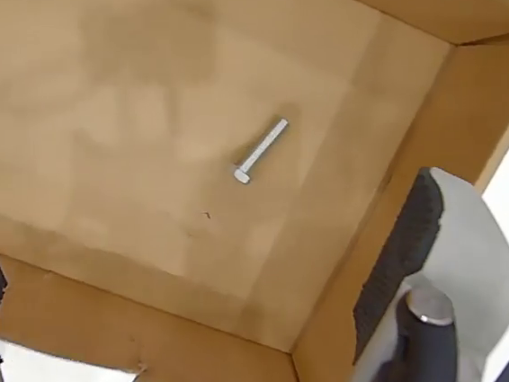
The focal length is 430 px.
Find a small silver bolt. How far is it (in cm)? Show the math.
Position in the image: (261, 150)
Edges: (238, 181), (281, 117)
Apparent span = √((281 - 238)² + (181 - 117)²) = 77 px
Real span ≈ 4.1 cm
Depth = focal length × real span / apparent span = 430 × 4.1 / 77 = 22.9 cm
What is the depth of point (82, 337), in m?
0.22
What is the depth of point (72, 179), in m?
0.24
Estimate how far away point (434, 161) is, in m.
0.20
